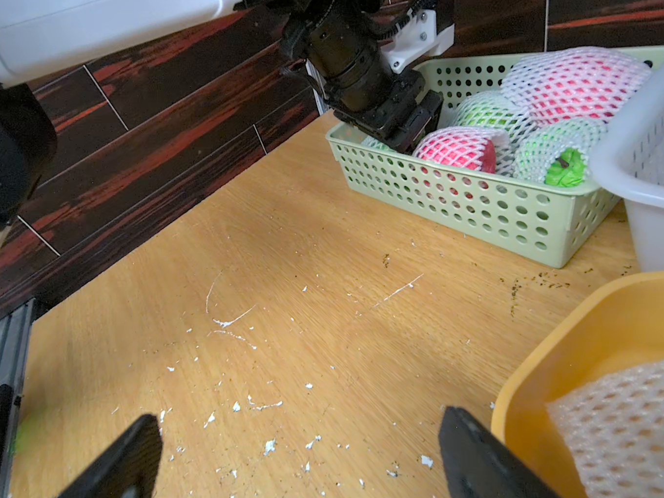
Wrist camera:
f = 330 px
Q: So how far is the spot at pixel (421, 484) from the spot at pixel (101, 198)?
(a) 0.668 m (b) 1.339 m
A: (a) 0.668 m
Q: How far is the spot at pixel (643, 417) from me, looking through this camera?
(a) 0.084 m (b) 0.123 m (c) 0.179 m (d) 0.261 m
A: (c) 0.179 m
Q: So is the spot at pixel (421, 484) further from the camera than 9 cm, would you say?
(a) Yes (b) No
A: (a) Yes
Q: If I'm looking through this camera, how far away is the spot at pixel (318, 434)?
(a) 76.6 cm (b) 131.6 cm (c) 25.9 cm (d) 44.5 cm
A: (c) 25.9 cm
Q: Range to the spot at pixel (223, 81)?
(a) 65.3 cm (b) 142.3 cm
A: (a) 65.3 cm
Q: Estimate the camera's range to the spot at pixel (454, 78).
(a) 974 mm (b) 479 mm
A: (b) 479 mm
